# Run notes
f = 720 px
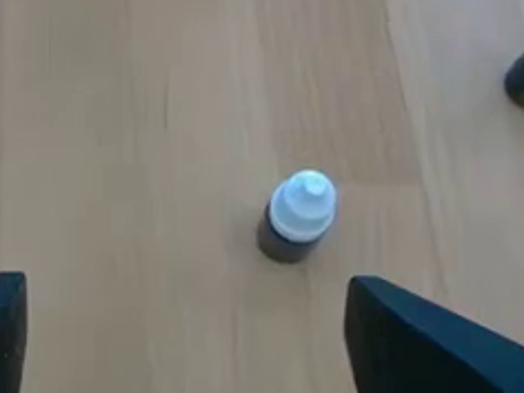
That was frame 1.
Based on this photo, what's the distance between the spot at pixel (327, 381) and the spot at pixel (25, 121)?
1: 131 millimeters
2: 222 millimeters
1: 131 millimeters
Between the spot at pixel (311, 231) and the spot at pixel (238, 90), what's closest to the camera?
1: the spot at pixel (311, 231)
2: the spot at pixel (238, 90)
1: the spot at pixel (311, 231)
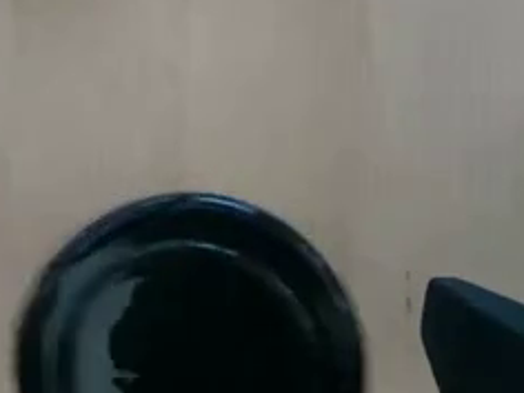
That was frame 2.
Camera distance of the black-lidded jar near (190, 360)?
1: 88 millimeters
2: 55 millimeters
1: 88 millimeters
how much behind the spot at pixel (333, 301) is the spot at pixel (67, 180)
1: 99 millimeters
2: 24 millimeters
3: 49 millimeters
1: 99 millimeters
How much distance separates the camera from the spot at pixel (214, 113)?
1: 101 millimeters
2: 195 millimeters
2: 195 millimeters
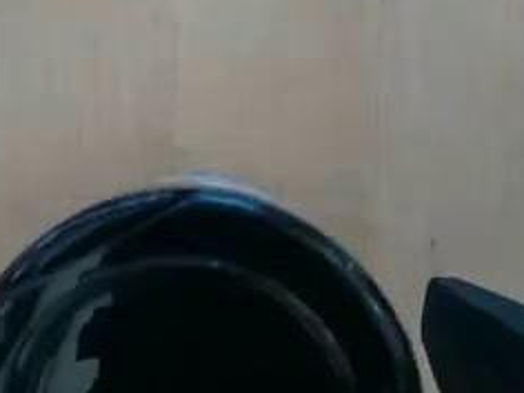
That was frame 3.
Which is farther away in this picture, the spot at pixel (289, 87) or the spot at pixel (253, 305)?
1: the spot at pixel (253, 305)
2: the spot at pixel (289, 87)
2: the spot at pixel (289, 87)
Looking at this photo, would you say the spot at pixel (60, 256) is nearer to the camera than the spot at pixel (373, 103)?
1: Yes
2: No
1: Yes
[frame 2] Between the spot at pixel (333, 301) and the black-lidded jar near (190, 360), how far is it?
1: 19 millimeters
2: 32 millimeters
1: 19 millimeters
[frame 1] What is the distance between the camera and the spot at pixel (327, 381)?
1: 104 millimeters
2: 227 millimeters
2: 227 millimeters
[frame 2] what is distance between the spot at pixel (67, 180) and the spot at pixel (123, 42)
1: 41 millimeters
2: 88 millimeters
1: 41 millimeters
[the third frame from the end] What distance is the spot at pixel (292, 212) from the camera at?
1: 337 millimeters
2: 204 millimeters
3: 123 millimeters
2: 204 millimeters
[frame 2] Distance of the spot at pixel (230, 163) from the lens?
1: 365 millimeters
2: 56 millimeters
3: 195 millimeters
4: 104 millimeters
3: 195 millimeters
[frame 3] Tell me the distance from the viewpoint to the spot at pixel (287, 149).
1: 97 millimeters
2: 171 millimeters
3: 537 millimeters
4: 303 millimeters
2: 171 millimeters
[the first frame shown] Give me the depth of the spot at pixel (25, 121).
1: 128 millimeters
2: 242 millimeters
2: 242 millimeters
